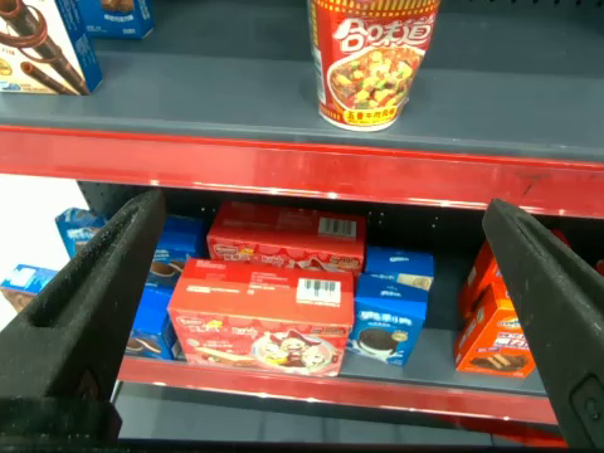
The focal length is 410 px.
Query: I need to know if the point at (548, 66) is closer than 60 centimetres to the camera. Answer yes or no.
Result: Yes.
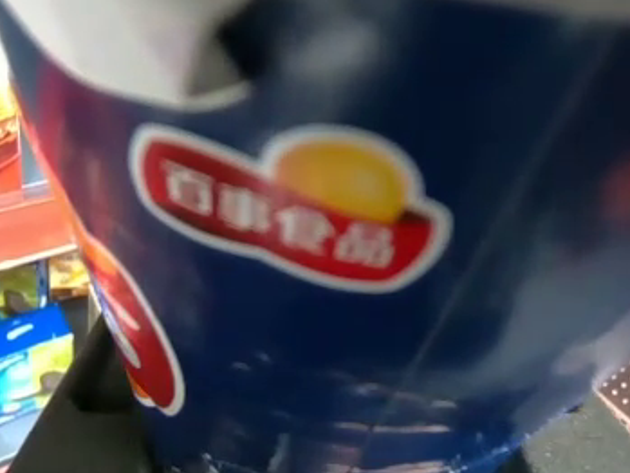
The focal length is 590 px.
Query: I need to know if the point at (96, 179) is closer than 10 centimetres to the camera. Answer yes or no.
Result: Yes.
